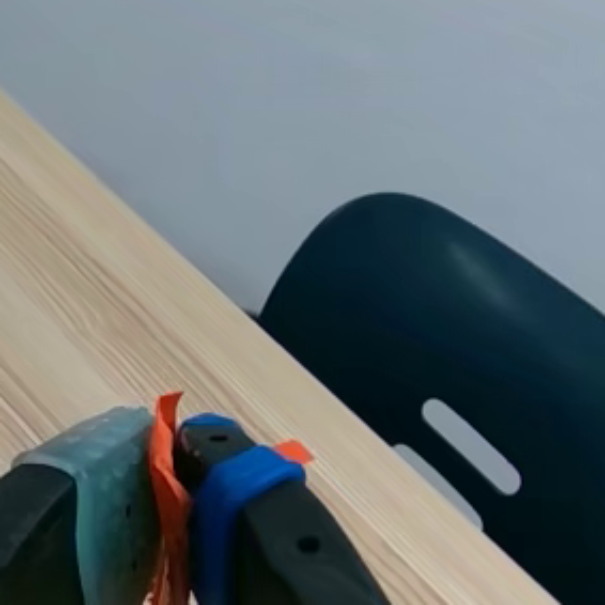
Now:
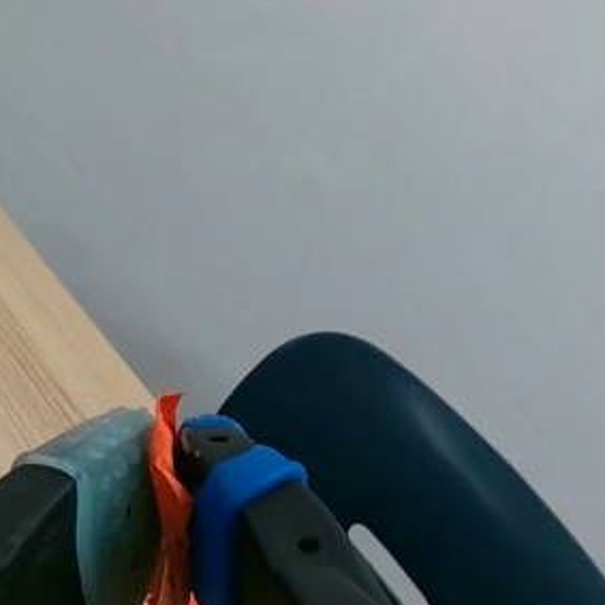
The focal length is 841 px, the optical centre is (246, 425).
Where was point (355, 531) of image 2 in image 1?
[429, 406]
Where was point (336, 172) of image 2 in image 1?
[368, 51]
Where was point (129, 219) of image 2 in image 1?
[154, 132]
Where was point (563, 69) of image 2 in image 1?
out of view
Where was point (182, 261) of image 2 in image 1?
[214, 172]
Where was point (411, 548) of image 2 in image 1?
[493, 414]
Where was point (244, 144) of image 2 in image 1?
[267, 32]
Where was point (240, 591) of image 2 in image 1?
on the gripper
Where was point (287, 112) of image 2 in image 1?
out of view
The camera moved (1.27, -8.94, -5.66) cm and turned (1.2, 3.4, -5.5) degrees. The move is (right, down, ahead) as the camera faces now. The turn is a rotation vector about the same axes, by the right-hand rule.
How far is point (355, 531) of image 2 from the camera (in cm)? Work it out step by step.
Same point in image 1: (429, 406)
Lens distortion: small
Without the rotation = (429, 406) rotated by (-1.2, -3.4, 5.5) degrees = (378, 439)
Parallax in y = 439 - 531 = -92 px
Pixels from centre = 439 - 425 = 14 px
Depth = (focal length * move down - pixels from centre * move ahead) / parallax = (841 * (-8.94) - 14 * (-5.66)) / (-92) = (-7518.54 - (-79.24)) / (-92) = -7439.3 / (-92) = 80.9 cm
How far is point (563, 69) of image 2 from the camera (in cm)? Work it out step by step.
Same point in image 1: out of view, so can't triangulate
Estimated depth ≈ 97.1 cm
